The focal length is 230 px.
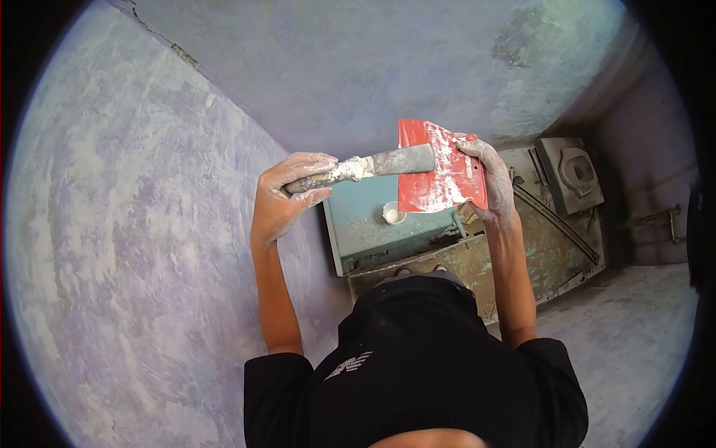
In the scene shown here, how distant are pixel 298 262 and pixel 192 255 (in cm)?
50.2

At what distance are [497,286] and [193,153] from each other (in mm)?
677

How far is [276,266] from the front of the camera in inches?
13.14

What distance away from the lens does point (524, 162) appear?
133.2 centimetres

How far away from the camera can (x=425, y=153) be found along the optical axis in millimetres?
243

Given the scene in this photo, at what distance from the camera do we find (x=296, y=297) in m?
0.777

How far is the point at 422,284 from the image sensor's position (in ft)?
1.707

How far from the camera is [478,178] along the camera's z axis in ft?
0.787

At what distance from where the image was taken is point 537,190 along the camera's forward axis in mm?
1312

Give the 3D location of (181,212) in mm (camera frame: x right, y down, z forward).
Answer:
(-349, -45, 360)

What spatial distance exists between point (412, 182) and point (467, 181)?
0.067m

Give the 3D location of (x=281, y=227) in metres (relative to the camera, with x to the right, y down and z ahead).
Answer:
(-0.093, -0.010, 0.277)

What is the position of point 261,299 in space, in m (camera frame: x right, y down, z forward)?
(-0.157, 0.107, 0.348)

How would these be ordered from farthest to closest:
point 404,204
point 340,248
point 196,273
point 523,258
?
point 340,248
point 196,273
point 523,258
point 404,204

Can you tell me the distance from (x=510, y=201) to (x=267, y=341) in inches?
17.73

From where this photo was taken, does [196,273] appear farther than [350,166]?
Yes

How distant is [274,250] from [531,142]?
6.062 feet

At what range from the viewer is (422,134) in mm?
255

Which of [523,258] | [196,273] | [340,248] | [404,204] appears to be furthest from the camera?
[340,248]

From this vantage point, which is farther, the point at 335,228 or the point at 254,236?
the point at 335,228

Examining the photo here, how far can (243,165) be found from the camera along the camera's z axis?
0.615m

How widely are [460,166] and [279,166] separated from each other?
0.724 ft
